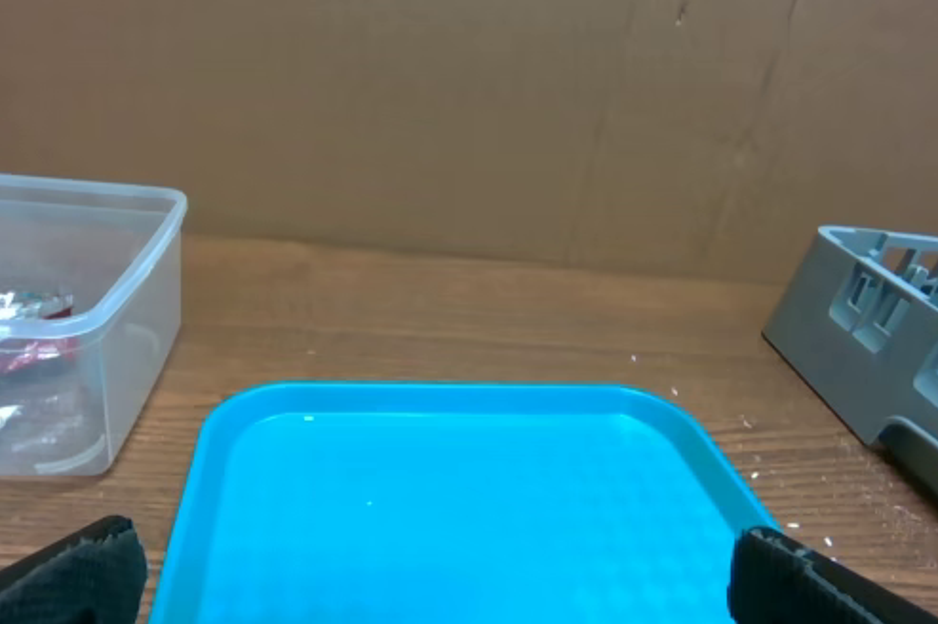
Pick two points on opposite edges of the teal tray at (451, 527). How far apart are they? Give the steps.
Actual size ≈ 29.2 cm
Opposite edges: (175, 527), (746, 527)
Size in pixels = 746 - 175 = 571 px
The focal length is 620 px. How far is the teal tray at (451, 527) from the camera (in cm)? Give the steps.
Depth = focal length × actual size / size in pixels = 620 × 29.2 / 571 = 31.7 cm
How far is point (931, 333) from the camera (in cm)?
39.0
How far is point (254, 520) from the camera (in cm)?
30.2
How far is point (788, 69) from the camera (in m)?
0.554
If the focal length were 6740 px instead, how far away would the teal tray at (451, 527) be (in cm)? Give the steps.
Depth = focal length × actual size / size in pixels = 6740 × 29.2 / 571 = 344.7 cm
